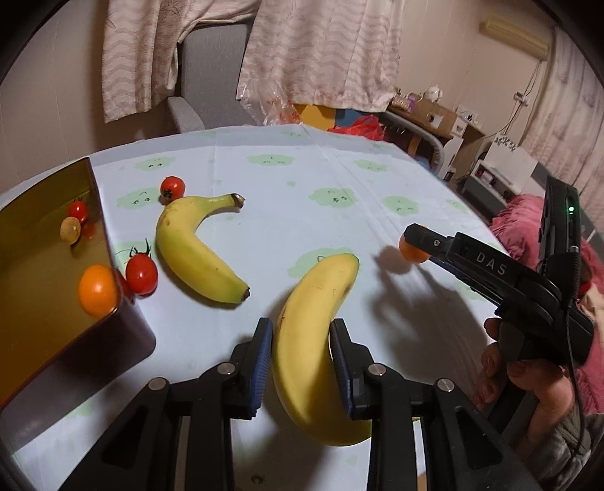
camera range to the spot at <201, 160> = 11.5 inches
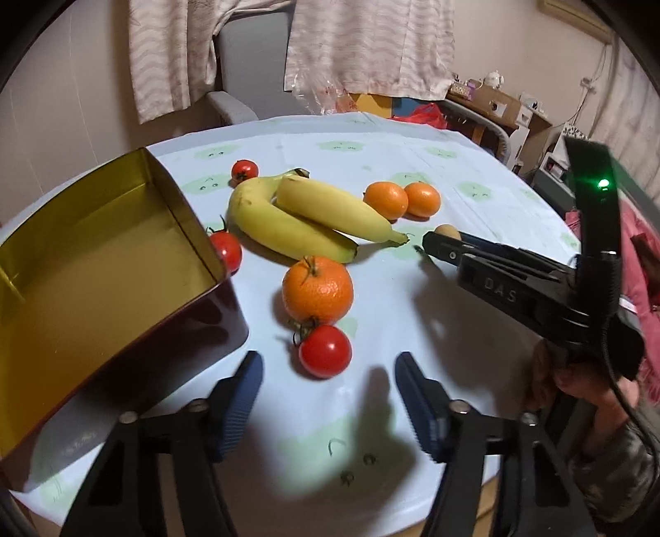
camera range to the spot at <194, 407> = 2.7 inches
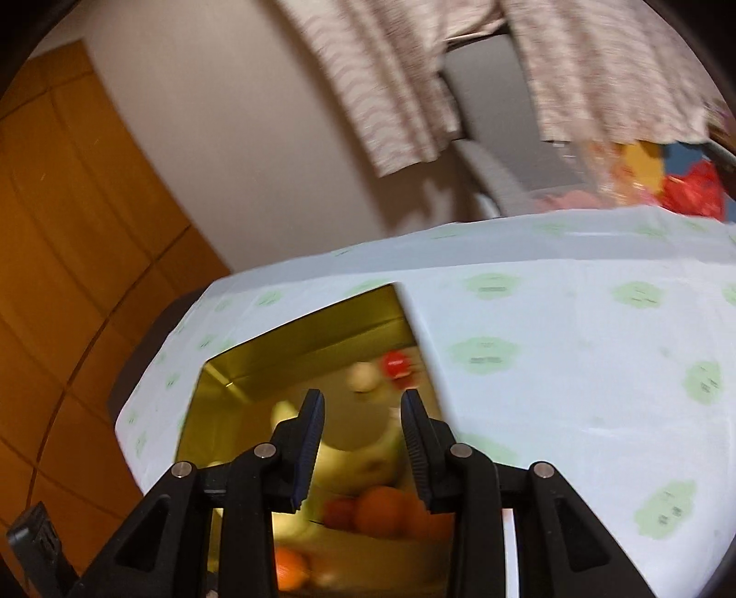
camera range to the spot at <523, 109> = 22.2 inches
